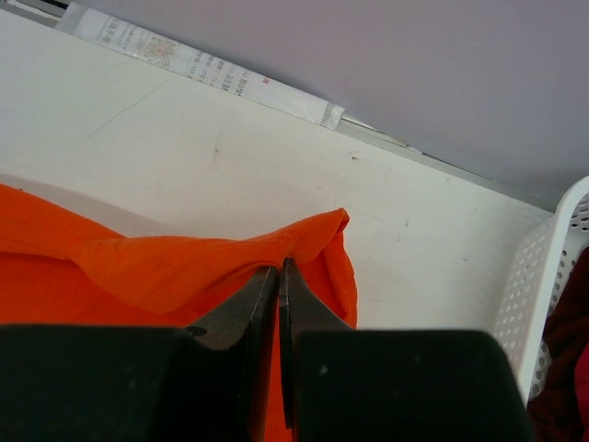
The distance between the lens and the point at <504, 315> is 29.5 centimeters.
The estimated depth of the point at <302, 47> from the camera is 33.8 centimeters.
The point at <496, 171> lies at a distance from the point at <39, 122> of about 45.6 centimeters.
In this image, the depth of the point at <372, 281> is roughly 31.9 centimeters.
The point at <372, 281> and the point at <323, 323> are 24.7 centimeters apart.
Relative to the camera, the point at <39, 122> sits at a depth of 33.5 centimeters.
